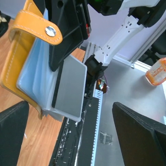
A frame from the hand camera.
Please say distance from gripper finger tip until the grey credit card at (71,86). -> 6.1 cm
